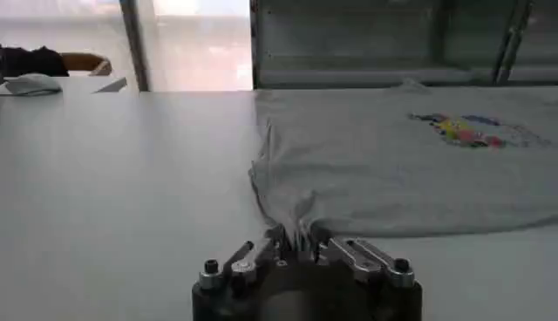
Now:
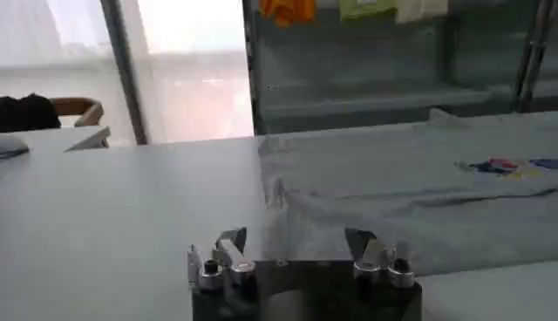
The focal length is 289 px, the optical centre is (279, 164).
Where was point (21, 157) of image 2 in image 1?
[55, 96]
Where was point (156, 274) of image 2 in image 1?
[182, 160]
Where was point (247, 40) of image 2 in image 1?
[251, 8]
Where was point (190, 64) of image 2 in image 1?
[195, 28]
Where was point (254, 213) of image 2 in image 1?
[249, 135]
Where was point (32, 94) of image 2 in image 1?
[43, 47]
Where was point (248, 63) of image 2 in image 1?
[252, 30]
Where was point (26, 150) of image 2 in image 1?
[59, 89]
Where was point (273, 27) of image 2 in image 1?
out of view
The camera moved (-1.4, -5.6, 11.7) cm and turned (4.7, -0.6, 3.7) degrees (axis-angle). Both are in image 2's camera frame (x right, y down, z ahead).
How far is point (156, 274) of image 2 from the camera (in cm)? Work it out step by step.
In image 1: (182, 160)
Lens distortion: small
Corrected for the turn = (182, 160) rotated by (-4.7, 0.6, -3.7) degrees = (186, 190)
Shift in y = 190 - 274 = -84 px
Pixels from centre = 190 - 164 = 26 px
Depth = (focal length × move down - pixels from centre × move ahead) / shift = (289 × (-5.6) - 26 × 11.7) / (-84) = (-1618.4 - 304.2) / (-84) = -1922.6 / (-84) = 22.9 cm
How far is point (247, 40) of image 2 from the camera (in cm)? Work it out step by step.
In image 1: (251, 8)
Lens distortion: small
Corrected for the turn = (251, 8) rotated by (-4.7, 0.6, -3.7) degrees = (246, 39)
Shift in x = 246 - 247 = -1 px, too small to triangulate
Estimated depth ≈ 88.0 cm
